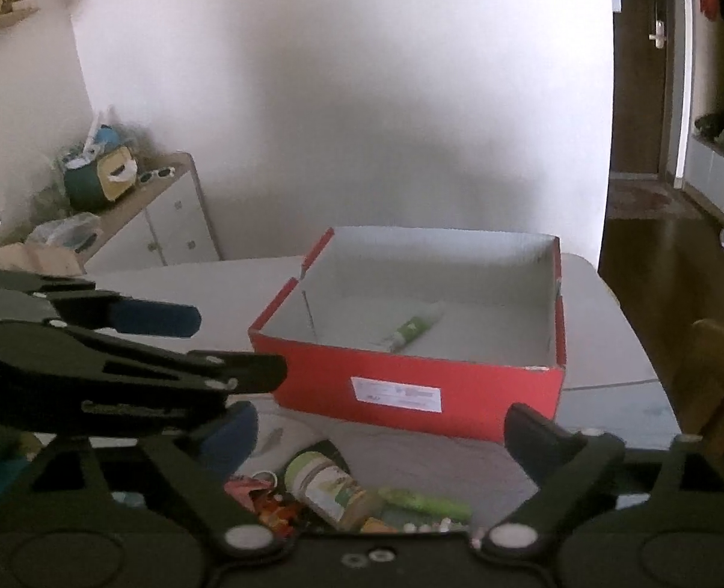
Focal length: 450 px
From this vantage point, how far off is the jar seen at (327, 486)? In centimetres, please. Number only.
31.7
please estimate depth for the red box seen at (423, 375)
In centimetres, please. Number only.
34.2
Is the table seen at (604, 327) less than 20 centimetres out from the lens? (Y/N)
N
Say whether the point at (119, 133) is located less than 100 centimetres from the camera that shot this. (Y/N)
N
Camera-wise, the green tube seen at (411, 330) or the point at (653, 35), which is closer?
green tube seen at (411, 330)
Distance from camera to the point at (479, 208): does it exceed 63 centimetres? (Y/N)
Y
